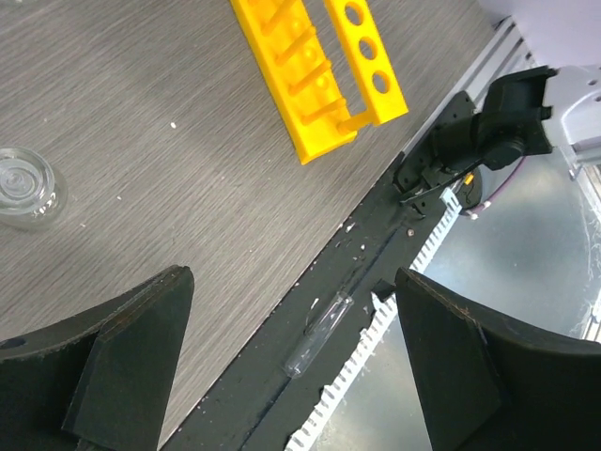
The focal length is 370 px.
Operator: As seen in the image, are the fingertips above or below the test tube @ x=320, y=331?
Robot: above
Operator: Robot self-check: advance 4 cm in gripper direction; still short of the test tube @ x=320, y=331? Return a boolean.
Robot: true
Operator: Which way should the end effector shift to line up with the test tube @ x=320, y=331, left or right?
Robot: right
